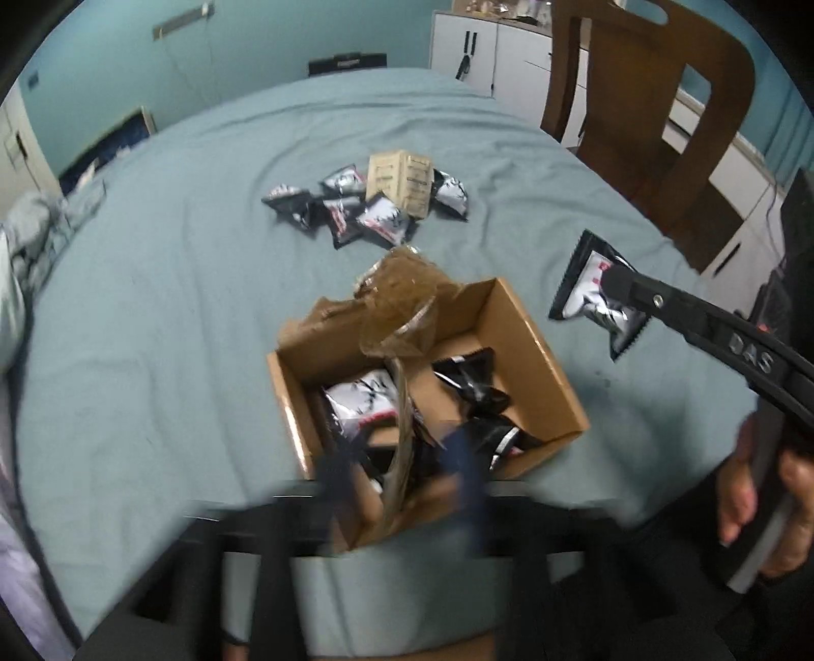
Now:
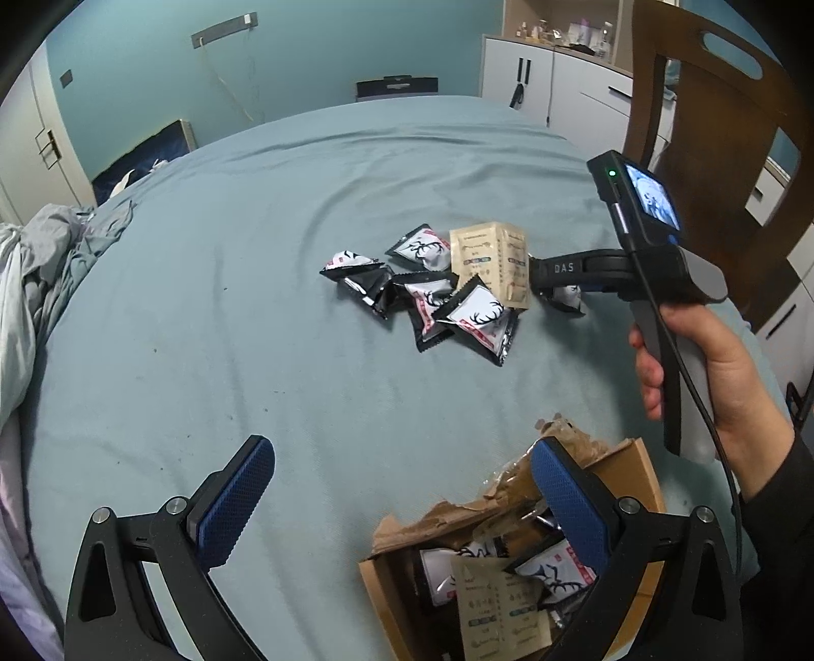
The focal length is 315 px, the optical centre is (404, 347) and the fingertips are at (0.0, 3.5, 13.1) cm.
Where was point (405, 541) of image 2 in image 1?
[300, 336]
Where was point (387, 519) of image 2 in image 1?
[289, 323]
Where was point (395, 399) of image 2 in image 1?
[317, 283]
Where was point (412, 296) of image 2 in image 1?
[328, 209]
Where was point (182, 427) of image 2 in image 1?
[155, 328]
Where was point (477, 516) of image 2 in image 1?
[350, 311]
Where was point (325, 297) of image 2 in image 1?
[268, 223]
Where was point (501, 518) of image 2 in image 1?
[377, 327]
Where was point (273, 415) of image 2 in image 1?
[226, 306]
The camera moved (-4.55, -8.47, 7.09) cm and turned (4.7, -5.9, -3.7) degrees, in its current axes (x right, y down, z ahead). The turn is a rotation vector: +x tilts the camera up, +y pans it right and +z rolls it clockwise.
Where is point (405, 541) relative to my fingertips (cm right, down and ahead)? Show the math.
In image 1: (300, 336)
Lens distortion: too large to triangulate
Estimated depth ~ 12.7 cm
Right of the camera ~ 0.1 cm
Down from the camera ~ 9.1 cm
Offset = (right, down, depth) - fingertips = (0.1, 9.1, 12.7) - (0.0, 3.5, 13.1) = (0.1, 5.6, -0.4) cm
Would the fingertips close on that exact spot? no
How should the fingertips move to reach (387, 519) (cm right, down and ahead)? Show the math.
In image 1: (289, 323)
Lens distortion: too large to triangulate
Estimated depth ~ 13.3 cm
Right of the camera ~ -0.8 cm
Down from the camera ~ 8.1 cm
Offset = (right, down, depth) - fingertips = (-0.8, 8.1, 13.3) - (0.0, 3.5, 13.1) = (-0.8, 4.6, 0.2) cm
Would the fingertips close on that exact spot? no
